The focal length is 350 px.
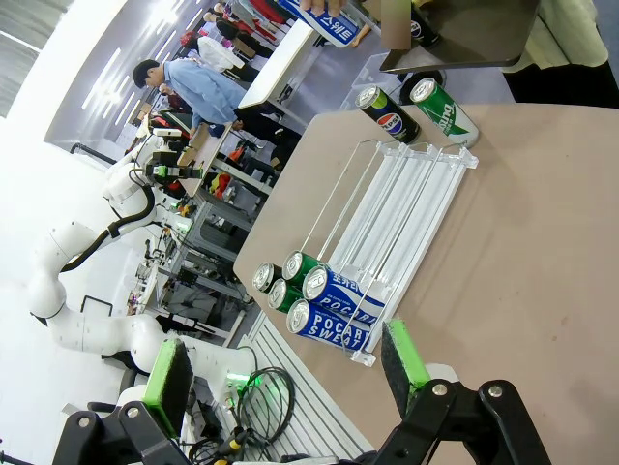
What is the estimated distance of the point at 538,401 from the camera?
12.16 inches

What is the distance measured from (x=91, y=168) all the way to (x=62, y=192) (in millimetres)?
472

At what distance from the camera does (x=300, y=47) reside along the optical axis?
1875 mm

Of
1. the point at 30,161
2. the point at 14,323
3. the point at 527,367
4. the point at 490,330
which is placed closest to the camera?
the point at 527,367

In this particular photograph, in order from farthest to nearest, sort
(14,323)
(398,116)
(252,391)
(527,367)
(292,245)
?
(14,323), (252,391), (292,245), (398,116), (527,367)

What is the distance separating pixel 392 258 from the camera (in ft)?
1.927

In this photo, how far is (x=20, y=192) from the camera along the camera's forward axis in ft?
9.676

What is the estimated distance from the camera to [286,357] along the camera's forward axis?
95.8cm

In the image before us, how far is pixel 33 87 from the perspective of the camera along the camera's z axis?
2962 millimetres

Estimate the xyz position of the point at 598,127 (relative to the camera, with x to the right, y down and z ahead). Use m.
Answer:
(0.409, -0.159, 0.355)

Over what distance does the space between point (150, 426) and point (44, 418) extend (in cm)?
394.8

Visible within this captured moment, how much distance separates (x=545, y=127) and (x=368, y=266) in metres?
0.391

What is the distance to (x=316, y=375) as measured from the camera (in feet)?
2.035

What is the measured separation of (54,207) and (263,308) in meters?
3.662

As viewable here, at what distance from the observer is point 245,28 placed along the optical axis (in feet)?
15.253

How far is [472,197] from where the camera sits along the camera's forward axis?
20.05 inches

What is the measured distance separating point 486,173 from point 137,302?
2670 millimetres

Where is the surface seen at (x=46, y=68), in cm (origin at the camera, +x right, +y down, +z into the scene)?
(-317.7, -207.7, 301.1)

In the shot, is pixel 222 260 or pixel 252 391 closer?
pixel 252 391

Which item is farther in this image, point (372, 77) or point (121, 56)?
point (121, 56)

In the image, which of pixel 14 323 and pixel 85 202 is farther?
pixel 85 202

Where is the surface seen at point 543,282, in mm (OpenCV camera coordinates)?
(290, 52, 366)

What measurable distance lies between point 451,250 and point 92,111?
5343mm
